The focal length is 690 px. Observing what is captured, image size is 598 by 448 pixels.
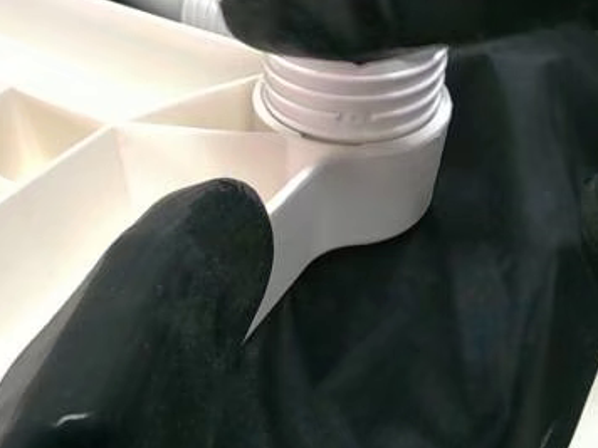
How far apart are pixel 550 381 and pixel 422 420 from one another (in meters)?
0.041

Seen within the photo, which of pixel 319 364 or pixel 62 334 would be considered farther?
pixel 319 364

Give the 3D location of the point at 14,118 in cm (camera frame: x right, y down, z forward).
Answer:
(-7.7, -2.9, 19.2)

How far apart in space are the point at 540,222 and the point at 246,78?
0.320ft

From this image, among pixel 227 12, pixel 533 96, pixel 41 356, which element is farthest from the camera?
pixel 533 96

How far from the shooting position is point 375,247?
19.4 centimetres

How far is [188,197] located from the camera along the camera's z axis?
3.64 inches

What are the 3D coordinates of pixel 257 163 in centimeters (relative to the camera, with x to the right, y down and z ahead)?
(-1.0, -1.6, 18.0)

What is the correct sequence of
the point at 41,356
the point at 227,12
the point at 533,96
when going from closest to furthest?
1. the point at 41,356
2. the point at 227,12
3. the point at 533,96

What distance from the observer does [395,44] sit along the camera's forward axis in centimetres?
12.1

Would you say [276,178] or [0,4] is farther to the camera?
[0,4]

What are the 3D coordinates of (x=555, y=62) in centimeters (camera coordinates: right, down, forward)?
(9.5, -6.0, 24.0)

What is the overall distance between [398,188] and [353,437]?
0.213 ft

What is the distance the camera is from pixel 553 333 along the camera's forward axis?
17.8 cm

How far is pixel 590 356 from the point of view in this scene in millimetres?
200

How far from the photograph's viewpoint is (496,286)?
0.597 ft

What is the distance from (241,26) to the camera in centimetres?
14.9

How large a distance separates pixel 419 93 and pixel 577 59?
0.364 ft

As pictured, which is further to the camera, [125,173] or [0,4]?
[0,4]

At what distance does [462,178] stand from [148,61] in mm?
106

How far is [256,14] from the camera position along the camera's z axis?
0.141 metres

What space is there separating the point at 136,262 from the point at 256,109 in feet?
0.373

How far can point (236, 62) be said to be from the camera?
20.6cm
